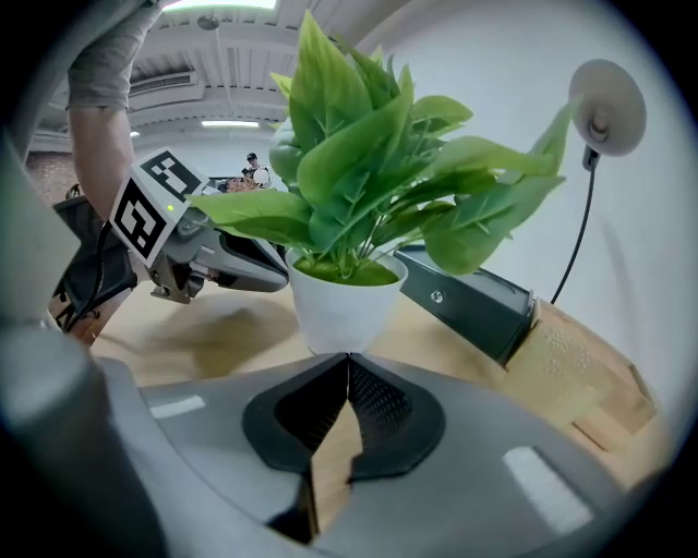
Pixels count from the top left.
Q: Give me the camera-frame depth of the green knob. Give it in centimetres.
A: No green knob in view
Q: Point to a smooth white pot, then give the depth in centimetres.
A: (340,310), 13 cm
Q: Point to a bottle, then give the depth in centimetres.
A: Not in the image
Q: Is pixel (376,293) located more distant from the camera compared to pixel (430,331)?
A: No
